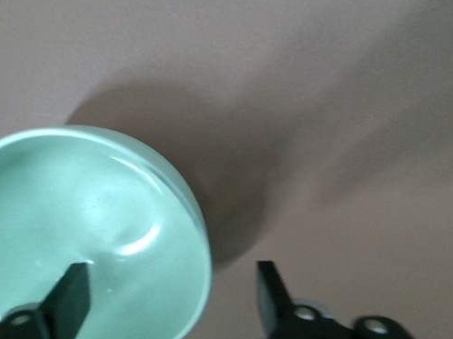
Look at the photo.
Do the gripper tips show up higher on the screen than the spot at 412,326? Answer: Yes.
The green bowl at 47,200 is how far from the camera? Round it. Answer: 20 cm.
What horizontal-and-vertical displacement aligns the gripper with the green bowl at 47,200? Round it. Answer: Left 8 cm and up 2 cm.
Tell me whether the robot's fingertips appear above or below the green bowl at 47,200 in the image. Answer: Below.
